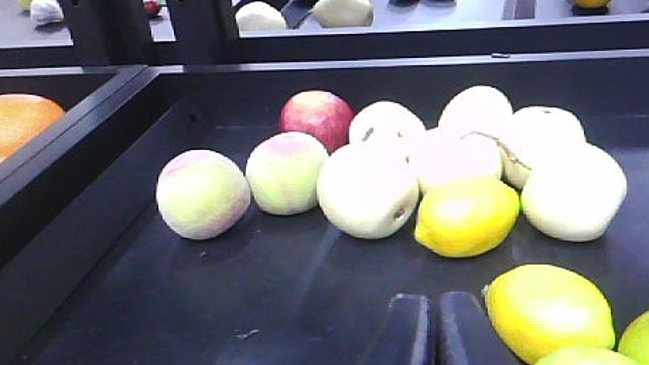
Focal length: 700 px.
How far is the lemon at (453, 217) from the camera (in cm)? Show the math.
Physical span ≈ 8.1 cm
Edge pixels: (417, 217), (516, 217)
Apparent span = 516 − 417 = 99 px
Depth = focal length × physical span / apparent span = 700 × 8.1 / 99 = 57.3 cm
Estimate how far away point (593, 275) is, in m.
0.548
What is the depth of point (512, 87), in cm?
79.4
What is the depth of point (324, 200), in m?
0.594
